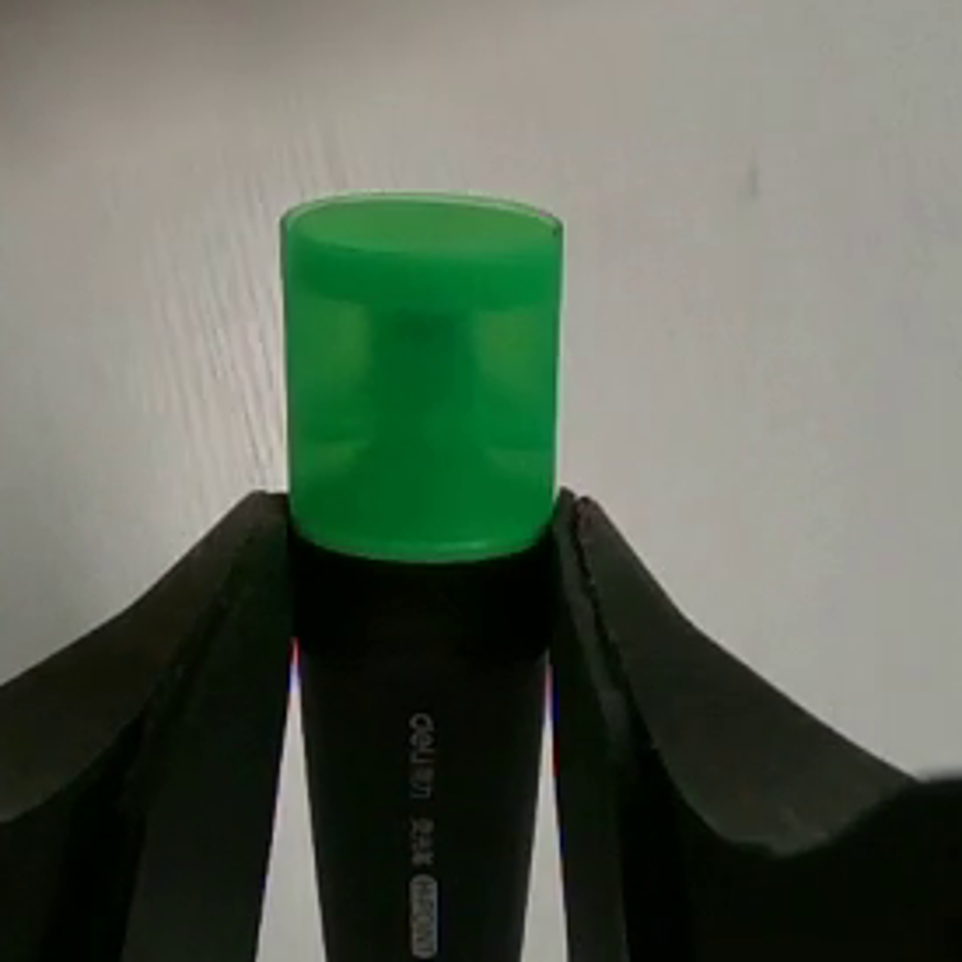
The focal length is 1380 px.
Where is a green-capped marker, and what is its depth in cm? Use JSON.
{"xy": [425, 295], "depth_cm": 11.8}
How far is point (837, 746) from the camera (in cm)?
8.3
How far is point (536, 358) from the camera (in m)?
0.126
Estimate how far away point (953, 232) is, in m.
0.475
